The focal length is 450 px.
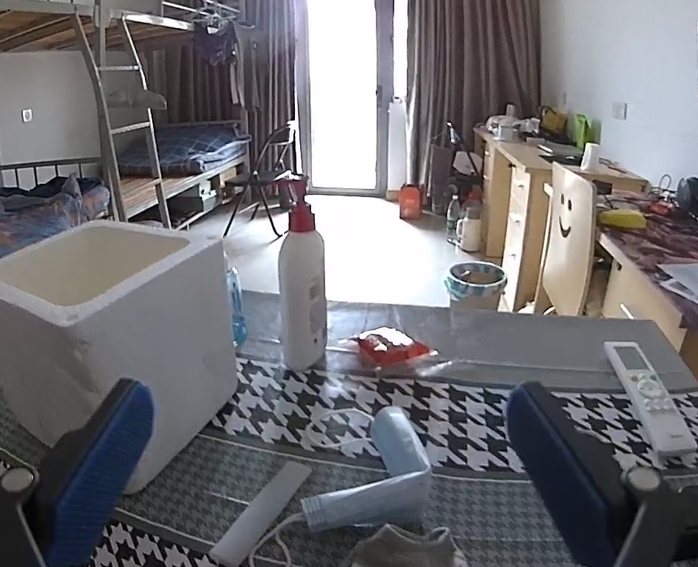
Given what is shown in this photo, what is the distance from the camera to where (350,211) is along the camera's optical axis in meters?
3.708

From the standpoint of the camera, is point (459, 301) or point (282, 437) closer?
point (282, 437)

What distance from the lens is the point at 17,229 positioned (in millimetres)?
1294

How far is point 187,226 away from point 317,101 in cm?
166.1

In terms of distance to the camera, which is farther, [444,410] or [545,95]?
[545,95]

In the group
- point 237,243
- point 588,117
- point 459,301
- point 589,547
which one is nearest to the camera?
point 589,547

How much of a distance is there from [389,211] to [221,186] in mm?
1392

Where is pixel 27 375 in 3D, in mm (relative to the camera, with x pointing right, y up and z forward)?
(-248, -76, 280)

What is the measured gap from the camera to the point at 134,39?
2.562 metres

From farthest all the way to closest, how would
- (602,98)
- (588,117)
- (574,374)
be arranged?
(588,117), (602,98), (574,374)

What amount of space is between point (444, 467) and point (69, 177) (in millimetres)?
1859

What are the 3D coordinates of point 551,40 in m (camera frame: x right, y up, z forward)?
(1.583, 1.832, 2.851)

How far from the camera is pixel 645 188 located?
1599 millimetres

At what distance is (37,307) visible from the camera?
0.805 ft

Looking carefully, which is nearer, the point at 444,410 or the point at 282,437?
the point at 282,437

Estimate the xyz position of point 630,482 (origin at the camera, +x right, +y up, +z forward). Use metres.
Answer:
(0.053, -0.038, 0.067)

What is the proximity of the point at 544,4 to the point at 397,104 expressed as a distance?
1592 millimetres

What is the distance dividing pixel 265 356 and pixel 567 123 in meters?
2.886

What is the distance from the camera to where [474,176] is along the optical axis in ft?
10.085

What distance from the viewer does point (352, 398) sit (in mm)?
433

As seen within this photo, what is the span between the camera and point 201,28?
8.521ft

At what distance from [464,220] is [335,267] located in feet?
3.001

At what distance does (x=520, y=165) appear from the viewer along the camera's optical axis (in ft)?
5.985
